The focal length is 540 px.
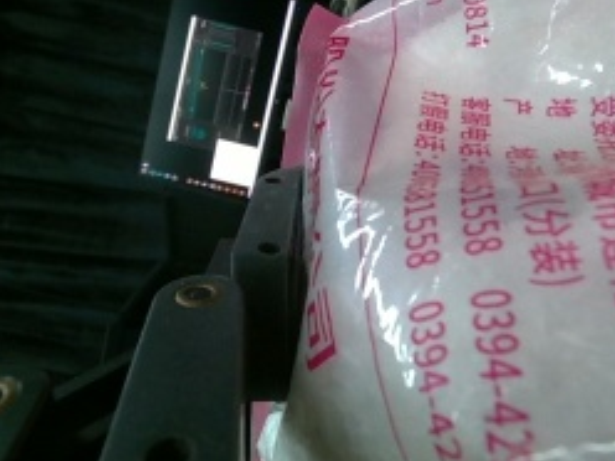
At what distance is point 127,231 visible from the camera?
2075mm

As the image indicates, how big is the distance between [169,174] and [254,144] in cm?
27.8

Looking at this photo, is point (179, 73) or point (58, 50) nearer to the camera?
point (179, 73)

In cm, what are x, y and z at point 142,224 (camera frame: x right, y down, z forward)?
(-61.5, -2.5, 206.5)

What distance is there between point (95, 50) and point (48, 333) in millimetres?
1101

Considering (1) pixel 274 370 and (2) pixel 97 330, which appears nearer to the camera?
(1) pixel 274 370

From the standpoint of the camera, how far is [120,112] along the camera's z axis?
1.97 meters

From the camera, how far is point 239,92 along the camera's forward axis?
161.1cm

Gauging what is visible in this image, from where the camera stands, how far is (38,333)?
2.18 meters

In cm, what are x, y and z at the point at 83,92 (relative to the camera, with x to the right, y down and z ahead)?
(-79.8, -49.3, 195.6)

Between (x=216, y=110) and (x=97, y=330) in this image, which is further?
(x=97, y=330)

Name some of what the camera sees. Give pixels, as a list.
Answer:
- bag [611,251]

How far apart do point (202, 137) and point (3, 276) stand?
1074 mm

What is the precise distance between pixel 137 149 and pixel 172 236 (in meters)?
0.35

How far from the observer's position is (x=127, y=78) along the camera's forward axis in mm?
1937

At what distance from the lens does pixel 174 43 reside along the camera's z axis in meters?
1.60

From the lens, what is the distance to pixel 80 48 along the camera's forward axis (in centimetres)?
191.4

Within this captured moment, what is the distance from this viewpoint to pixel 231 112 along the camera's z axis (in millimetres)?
1625
